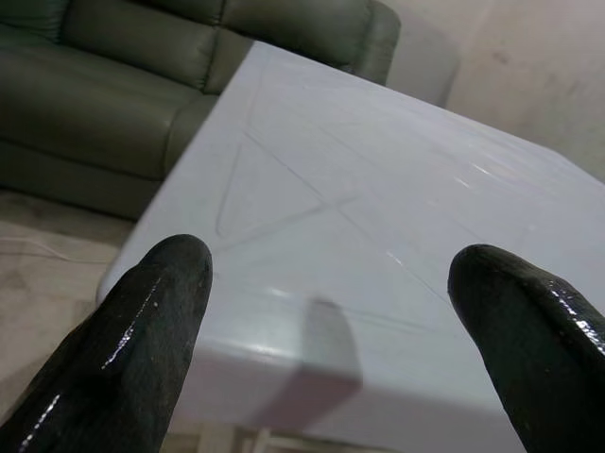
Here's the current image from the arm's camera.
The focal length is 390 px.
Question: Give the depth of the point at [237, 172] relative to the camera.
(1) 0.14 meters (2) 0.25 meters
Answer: 2

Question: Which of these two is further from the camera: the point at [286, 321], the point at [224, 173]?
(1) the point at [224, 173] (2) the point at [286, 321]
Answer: 1

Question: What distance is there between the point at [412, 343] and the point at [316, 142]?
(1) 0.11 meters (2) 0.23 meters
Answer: 2

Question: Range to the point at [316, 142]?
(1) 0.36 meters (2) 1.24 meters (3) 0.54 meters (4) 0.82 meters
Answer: 1

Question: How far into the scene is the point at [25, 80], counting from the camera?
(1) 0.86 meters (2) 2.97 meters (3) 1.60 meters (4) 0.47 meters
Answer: 1

